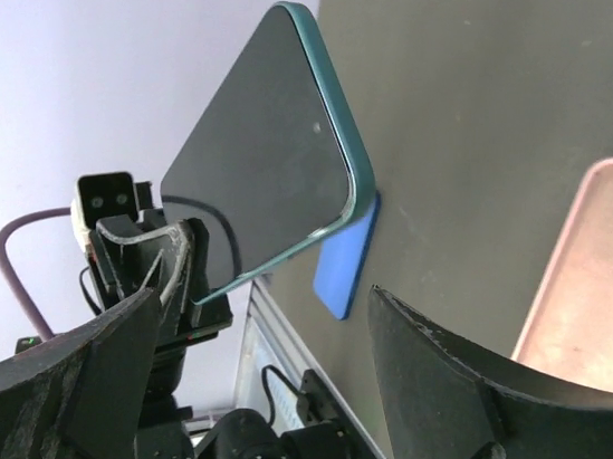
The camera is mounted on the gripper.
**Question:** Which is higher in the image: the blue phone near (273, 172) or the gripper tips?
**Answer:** the blue phone near (273, 172)

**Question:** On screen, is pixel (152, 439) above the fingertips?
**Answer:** no

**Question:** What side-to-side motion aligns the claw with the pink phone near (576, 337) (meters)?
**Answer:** 0.175 to the right

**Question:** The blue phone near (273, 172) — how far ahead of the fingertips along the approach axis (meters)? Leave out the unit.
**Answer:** 0.030

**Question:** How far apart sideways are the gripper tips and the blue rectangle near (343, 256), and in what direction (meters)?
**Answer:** 0.076 to the right

